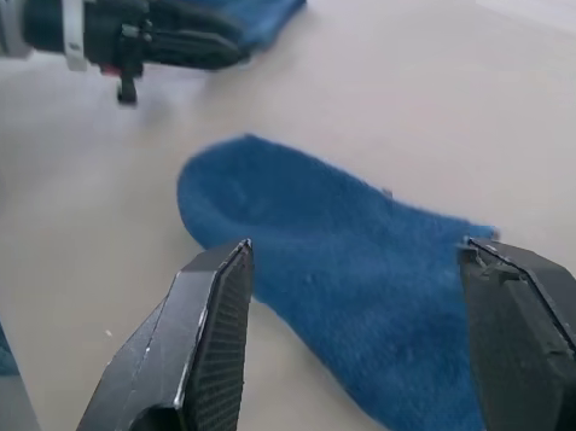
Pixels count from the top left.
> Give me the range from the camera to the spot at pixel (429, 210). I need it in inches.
8.7 in
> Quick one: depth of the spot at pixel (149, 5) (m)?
0.311 m
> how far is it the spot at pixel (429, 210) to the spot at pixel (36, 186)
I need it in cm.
23.9 cm
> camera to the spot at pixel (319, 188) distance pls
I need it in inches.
9.0 in
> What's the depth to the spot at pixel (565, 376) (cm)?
5.9 cm
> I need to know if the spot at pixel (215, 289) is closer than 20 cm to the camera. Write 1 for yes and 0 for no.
1
